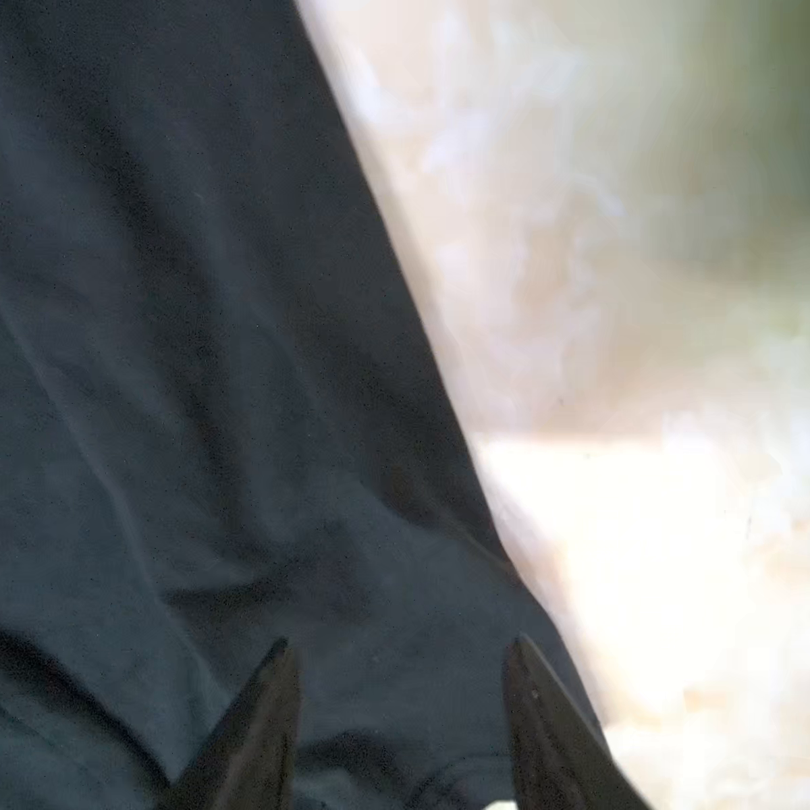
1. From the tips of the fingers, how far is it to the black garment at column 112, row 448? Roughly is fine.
10 centimetres
